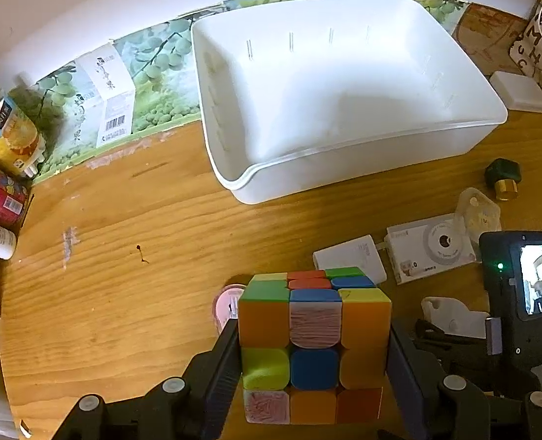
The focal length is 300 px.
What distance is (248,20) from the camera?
0.331m

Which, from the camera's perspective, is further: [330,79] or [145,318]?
[330,79]

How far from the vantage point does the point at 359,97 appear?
0.357m

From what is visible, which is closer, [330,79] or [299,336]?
[299,336]

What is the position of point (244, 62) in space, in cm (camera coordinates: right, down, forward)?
(-4.4, -22.3, 39.0)

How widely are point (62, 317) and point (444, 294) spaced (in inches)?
17.05

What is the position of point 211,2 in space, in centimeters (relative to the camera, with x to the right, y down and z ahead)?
(-8.4, -27.3, 30.5)

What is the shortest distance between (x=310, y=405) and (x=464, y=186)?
319 mm

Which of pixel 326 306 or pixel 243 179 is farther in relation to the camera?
pixel 243 179

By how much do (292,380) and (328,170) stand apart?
20.9 centimetres

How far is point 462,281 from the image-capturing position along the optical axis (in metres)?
0.267

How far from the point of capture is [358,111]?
348 mm

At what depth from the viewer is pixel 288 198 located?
1.031ft

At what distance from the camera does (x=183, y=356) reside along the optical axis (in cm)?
26.6

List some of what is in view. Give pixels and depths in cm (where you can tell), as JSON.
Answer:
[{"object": "white bin", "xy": [478, 116]}, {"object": "puzzle cube", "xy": [313, 345], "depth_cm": 9.7}, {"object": "table", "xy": [123, 263], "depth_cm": 30.5}]

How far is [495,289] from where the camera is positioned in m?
0.129

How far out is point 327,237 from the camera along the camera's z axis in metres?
0.296

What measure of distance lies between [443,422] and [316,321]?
54mm
